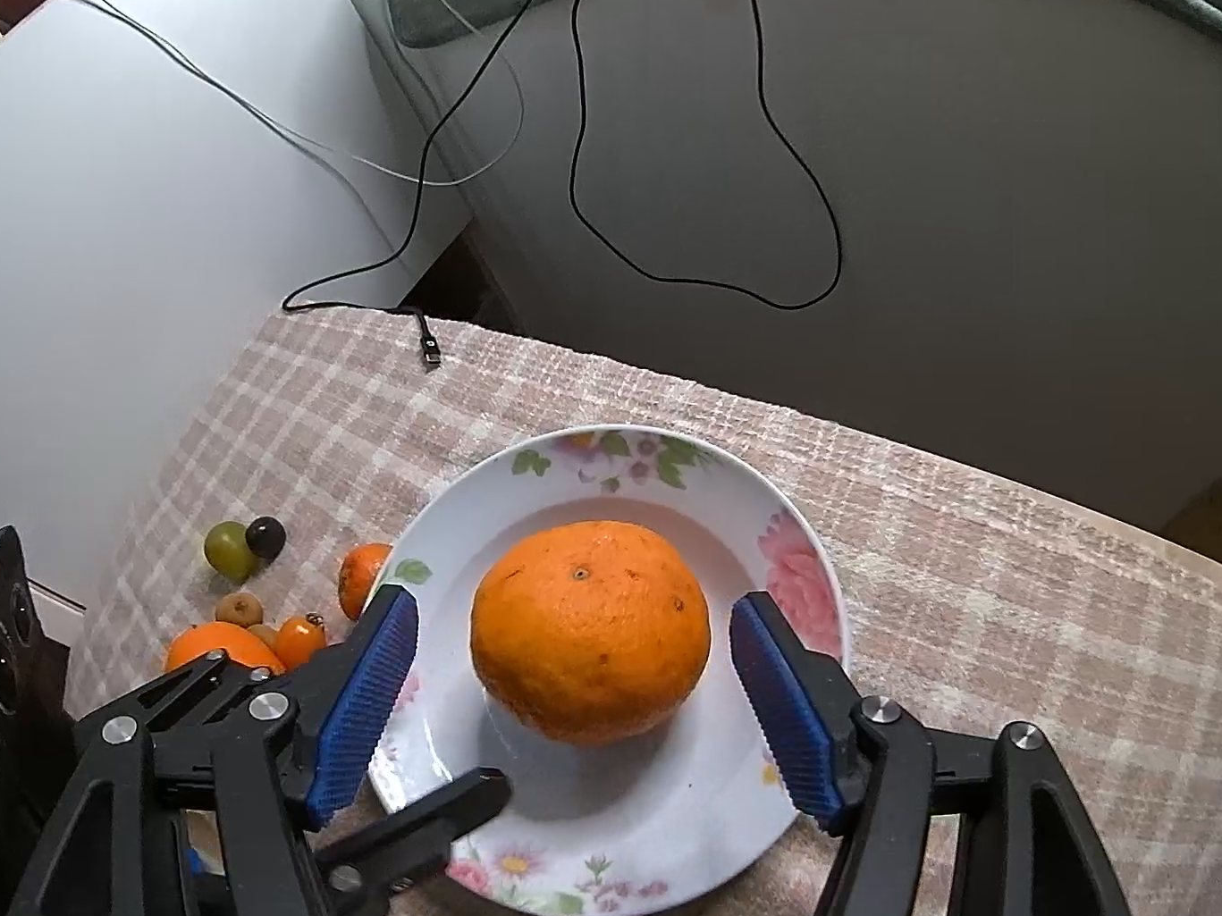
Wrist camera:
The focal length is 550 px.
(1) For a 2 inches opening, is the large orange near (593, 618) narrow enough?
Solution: no
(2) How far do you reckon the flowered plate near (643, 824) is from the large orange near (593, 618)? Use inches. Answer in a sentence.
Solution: The flowered plate near (643, 824) and the large orange near (593, 618) sit about 3.2 inches from each other.
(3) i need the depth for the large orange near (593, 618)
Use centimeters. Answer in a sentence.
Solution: The range from the camera to the large orange near (593, 618) is 14.3 centimeters.
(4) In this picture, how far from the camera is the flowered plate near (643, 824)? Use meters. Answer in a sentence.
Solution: The camera sees the flowered plate near (643, 824) at a depth of 0.151 meters.
